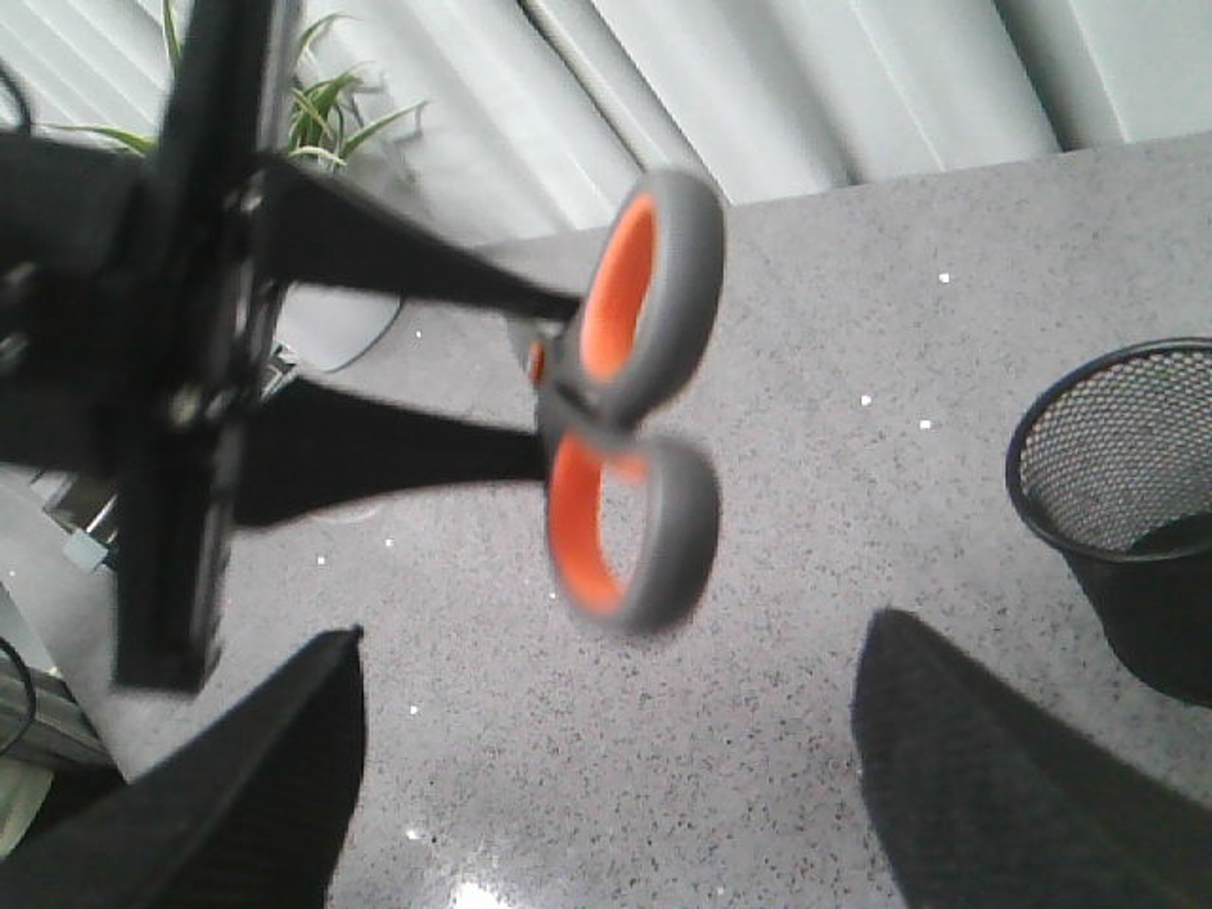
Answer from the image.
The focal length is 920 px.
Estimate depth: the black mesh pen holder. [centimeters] approximately 34.1 cm
